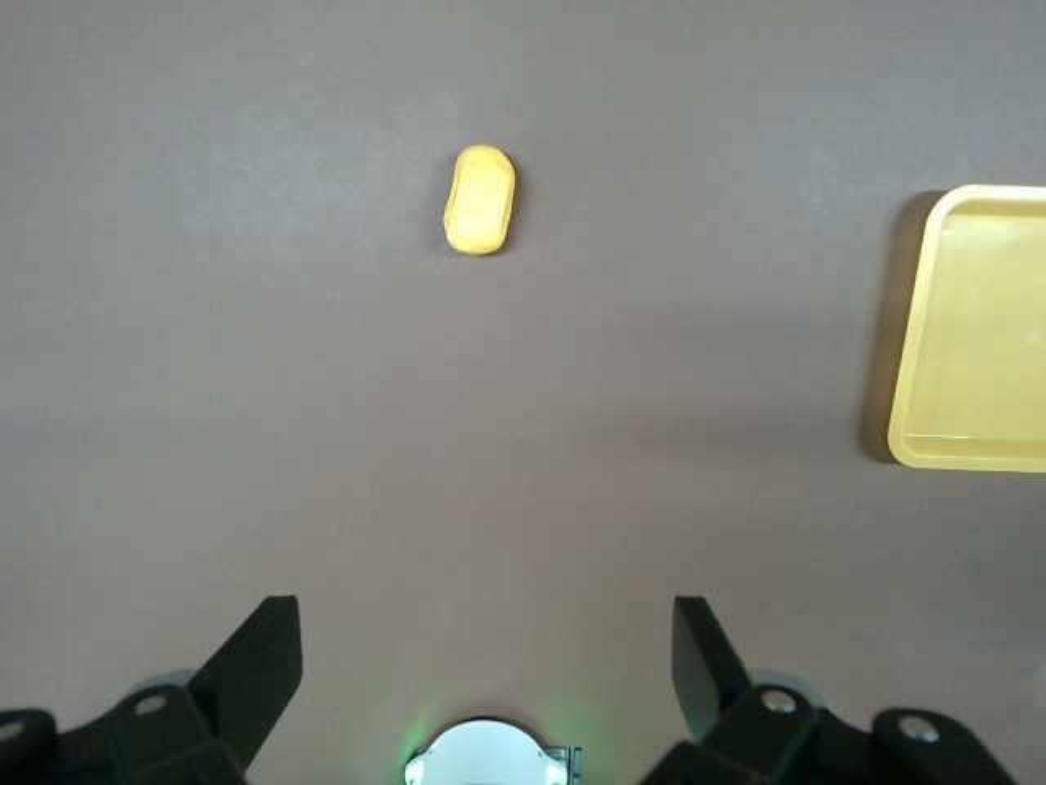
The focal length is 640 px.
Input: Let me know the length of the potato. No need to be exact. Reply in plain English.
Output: The longest measurement of the potato is around 9 centimetres.
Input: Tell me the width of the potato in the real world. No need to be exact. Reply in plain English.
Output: The potato has a width of 6 centimetres.
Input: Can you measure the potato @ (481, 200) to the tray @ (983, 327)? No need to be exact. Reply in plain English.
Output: A straight line from the potato to the tray would be 49 centimetres long.
